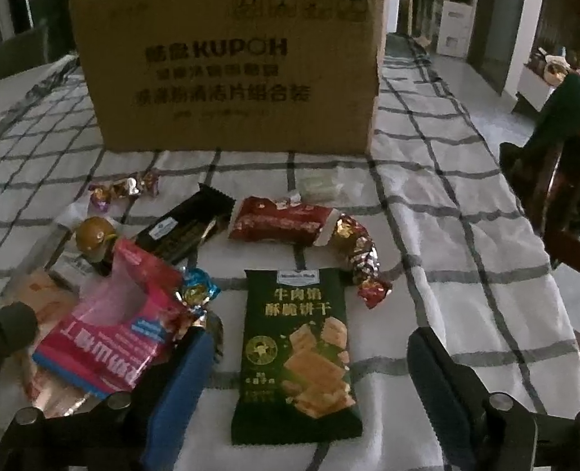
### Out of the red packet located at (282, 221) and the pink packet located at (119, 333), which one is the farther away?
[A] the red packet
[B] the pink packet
[A]

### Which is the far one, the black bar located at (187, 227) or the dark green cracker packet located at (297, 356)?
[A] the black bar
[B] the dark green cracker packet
[A]

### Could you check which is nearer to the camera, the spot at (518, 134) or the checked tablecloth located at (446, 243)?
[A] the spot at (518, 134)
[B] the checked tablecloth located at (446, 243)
[B]

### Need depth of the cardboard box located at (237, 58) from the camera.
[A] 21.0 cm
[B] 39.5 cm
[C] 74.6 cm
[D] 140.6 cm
[A]

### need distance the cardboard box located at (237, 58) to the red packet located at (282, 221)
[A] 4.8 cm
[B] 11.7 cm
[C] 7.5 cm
[B]

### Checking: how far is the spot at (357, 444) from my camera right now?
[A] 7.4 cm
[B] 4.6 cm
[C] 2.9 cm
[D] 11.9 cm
[D]

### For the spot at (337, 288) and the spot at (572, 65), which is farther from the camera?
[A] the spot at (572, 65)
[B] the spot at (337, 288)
[A]

